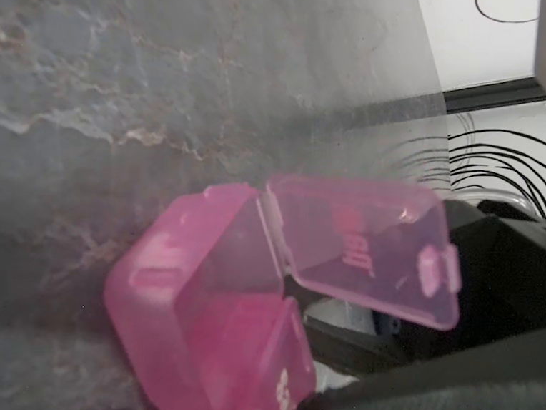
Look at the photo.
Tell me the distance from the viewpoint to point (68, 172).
It's roughly 83 mm from the lens.
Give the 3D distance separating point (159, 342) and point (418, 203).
They're about 62 mm apart.
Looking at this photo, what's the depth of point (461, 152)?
Point (461, 152) sits about 847 mm away.
